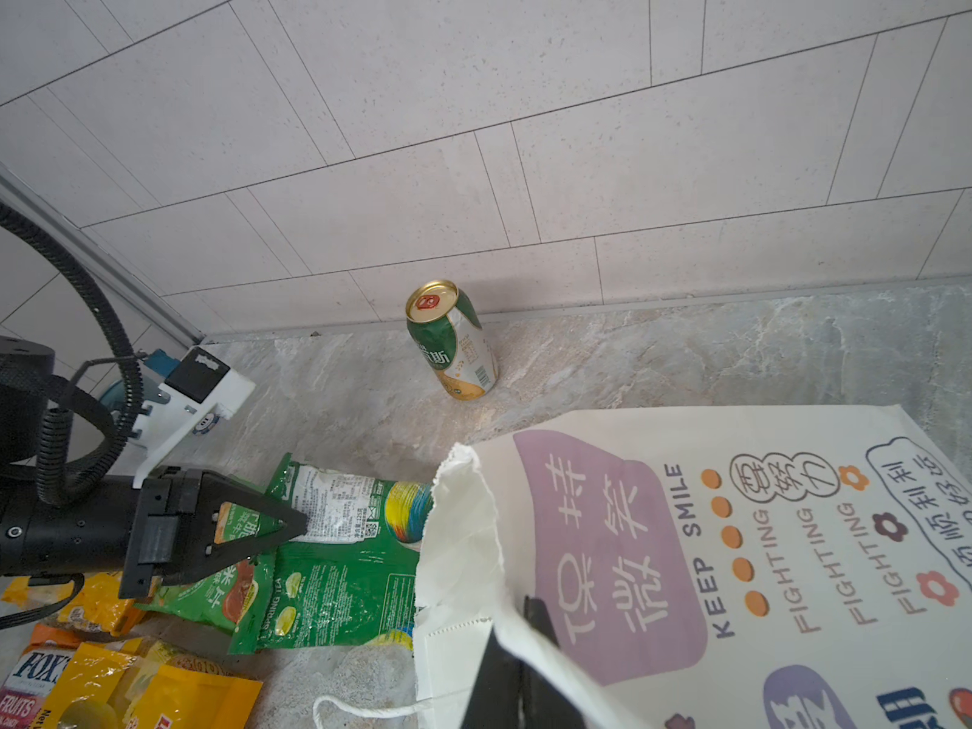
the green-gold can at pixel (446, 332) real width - 6.0 cm
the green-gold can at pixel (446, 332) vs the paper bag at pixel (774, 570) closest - the paper bag
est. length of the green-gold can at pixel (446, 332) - 12.1 cm
